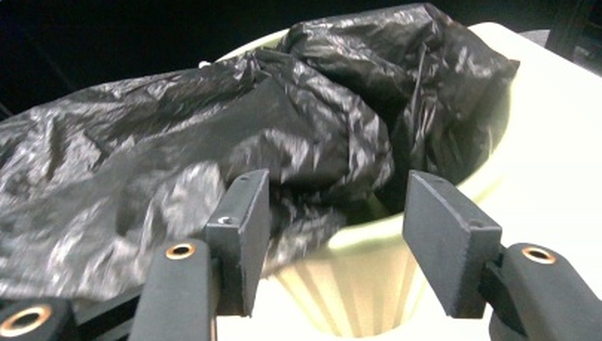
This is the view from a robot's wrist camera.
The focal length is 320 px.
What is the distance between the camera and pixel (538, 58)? 19.8 inches.
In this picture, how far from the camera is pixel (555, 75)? 18.5 inches.
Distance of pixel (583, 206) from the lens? 12.6 inches.
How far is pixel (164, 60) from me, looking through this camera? 46.1 inches.
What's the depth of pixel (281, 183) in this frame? 6.6 inches.
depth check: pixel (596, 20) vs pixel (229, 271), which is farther Pixel (596, 20).
